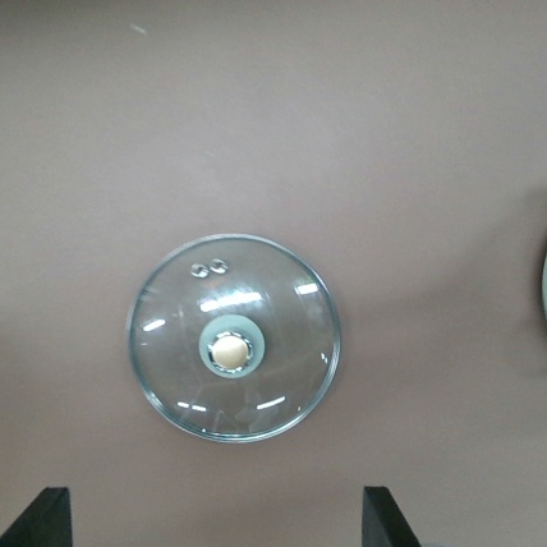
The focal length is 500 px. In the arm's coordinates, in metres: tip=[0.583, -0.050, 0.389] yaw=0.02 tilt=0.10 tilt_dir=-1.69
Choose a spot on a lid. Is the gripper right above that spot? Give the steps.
Lid: pixel (284, 331)
Spot straight below the gripper: (245, 300)
Offset right in the image ≈ 0.043 m
Offset up in the image ≈ -0.036 m
Image right, in the arm's axes = (cos(yaw), sin(yaw)) = (cos(0.02), sin(0.02)) = (1.000, 0.020)
Image up, in the arm's axes = (-sin(yaw), cos(yaw)) = (-0.020, 1.000)
Move = offset right × image right + offset up × image up = 0.043 × (1.000, 0.020) + (-0.036) × (-0.020, 1.000) = (0.044, -0.035) m
New position = tip + move = (0.583, -0.050) + (0.044, -0.035) = (0.627, -0.085) m
Length of the move = √(0.044² + (-0.035)²) = 0.056 m
Lined up (within 0.02 m)? 0.056 ≥ 0.02, so no
